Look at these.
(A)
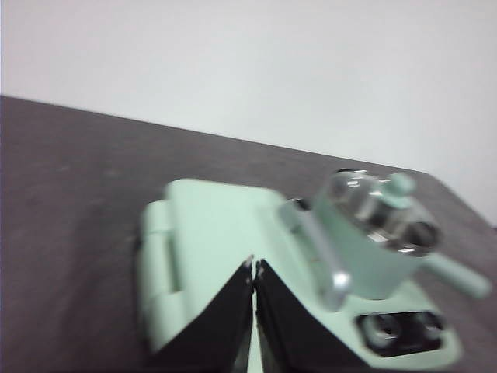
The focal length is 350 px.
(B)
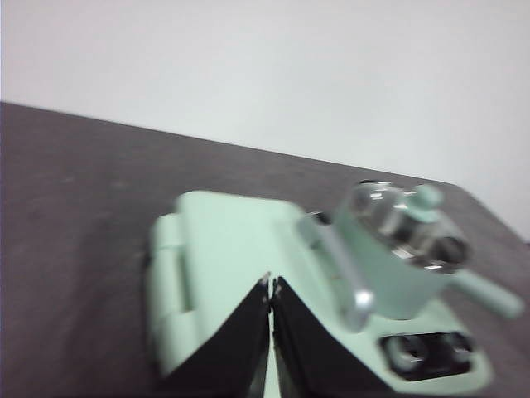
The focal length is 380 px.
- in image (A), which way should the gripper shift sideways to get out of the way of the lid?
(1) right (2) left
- 2
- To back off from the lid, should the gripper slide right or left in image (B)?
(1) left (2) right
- 1
